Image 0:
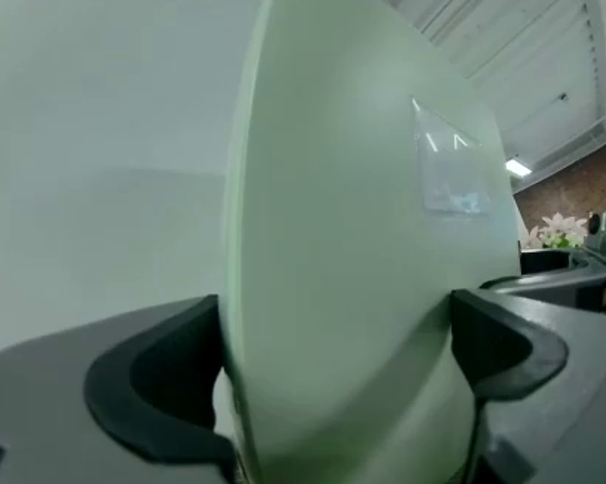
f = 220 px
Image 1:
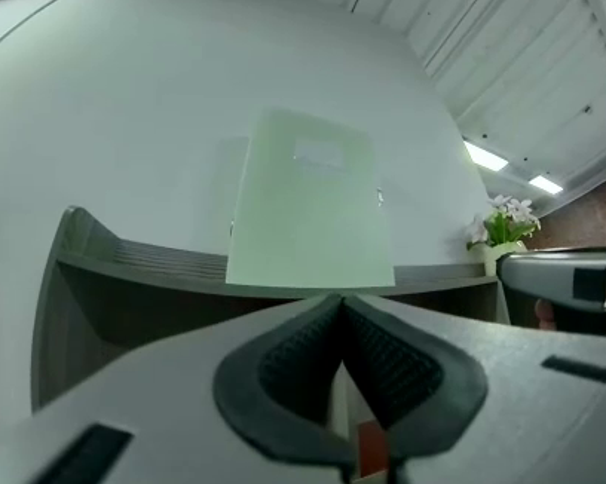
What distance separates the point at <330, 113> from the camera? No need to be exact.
0.5 meters from the camera.
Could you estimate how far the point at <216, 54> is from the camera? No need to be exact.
About 0.5 meters from the camera.
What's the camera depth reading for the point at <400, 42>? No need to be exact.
It's about 0.9 meters away.
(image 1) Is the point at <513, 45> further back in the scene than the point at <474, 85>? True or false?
False.
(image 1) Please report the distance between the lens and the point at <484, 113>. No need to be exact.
The depth is 1.6 meters.
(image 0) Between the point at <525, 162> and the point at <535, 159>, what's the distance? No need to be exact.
About 0.3 meters.
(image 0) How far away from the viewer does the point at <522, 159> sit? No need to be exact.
The camera is 2.9 meters from the point at <522, 159>.
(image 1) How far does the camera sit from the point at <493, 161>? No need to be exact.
1.8 meters or so.
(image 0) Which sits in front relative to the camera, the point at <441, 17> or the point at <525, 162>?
Looks like the point at <441, 17>.
